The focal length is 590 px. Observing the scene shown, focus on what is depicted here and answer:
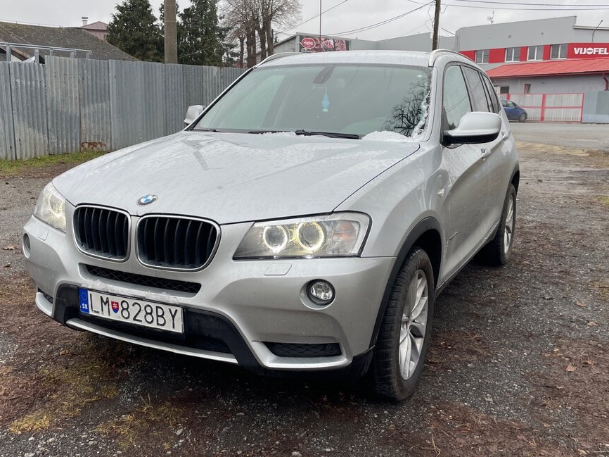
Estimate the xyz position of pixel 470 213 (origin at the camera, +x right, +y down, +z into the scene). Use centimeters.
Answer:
(106, -9, 384)

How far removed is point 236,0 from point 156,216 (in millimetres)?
53700

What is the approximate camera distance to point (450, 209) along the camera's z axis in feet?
10.9

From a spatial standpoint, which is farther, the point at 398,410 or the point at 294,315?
the point at 398,410

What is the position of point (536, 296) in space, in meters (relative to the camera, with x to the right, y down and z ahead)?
(1.81, 0.53, 4.70)

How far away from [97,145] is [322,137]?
1130 cm

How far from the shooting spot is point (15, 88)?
12050mm

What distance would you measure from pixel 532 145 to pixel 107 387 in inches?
733

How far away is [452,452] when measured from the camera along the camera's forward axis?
2572 mm

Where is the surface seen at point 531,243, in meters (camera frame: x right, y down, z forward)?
(2.43, 0.17, 6.46)

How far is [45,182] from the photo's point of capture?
1010 cm

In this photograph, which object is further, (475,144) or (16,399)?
(475,144)

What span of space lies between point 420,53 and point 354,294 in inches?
93.2

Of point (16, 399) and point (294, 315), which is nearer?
point (294, 315)

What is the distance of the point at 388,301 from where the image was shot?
2.58 m

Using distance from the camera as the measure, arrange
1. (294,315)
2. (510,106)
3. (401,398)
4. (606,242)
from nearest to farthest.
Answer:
(294,315)
(401,398)
(606,242)
(510,106)

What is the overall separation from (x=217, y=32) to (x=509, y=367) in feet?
176

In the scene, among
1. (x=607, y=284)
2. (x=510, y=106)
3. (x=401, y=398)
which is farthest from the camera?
(x=510, y=106)

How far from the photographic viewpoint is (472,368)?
11.1ft

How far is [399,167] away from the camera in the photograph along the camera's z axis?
2822 mm

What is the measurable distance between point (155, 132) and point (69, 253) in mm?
12198

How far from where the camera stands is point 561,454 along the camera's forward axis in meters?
2.58

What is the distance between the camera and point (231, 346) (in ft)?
7.85
